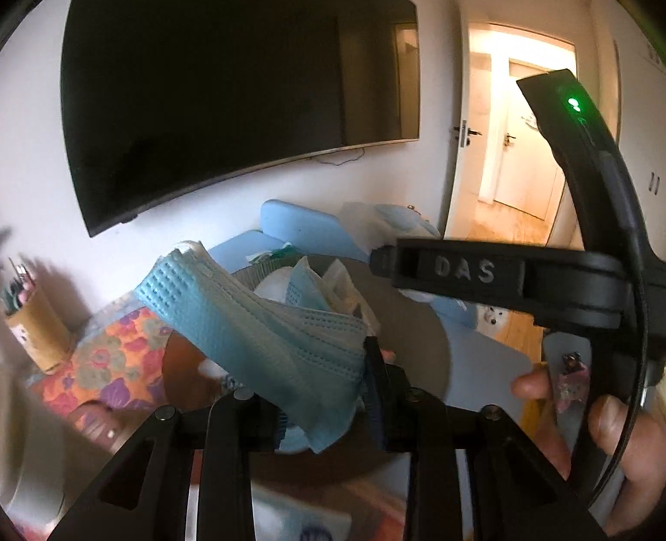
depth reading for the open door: 156 centimetres
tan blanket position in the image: Can't see any tan blanket
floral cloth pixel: 109,358
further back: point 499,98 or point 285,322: Point 499,98
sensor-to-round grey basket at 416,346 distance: 24 centimetres
